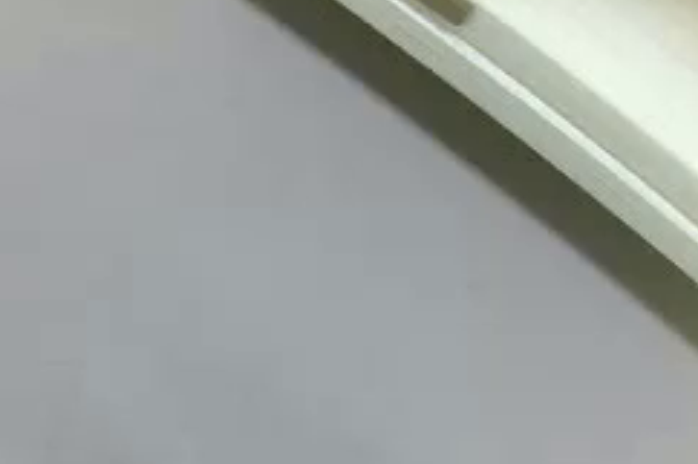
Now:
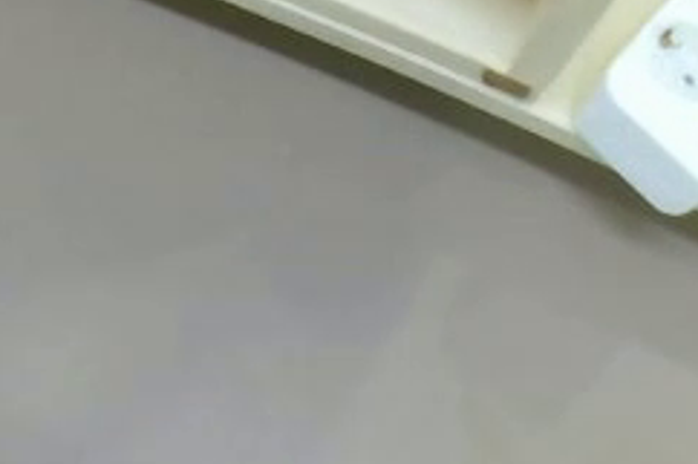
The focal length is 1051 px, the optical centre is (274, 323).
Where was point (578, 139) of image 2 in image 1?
out of view
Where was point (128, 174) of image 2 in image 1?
out of view
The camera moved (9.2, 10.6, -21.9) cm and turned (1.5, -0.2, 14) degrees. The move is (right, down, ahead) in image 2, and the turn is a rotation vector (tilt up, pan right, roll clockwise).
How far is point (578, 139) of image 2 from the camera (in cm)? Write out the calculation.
Match in image 1: out of view, so can't triangulate
Depth ~ 44.3 cm
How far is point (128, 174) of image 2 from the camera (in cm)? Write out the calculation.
Match in image 1: out of view, so can't triangulate
Depth ~ 47.5 cm
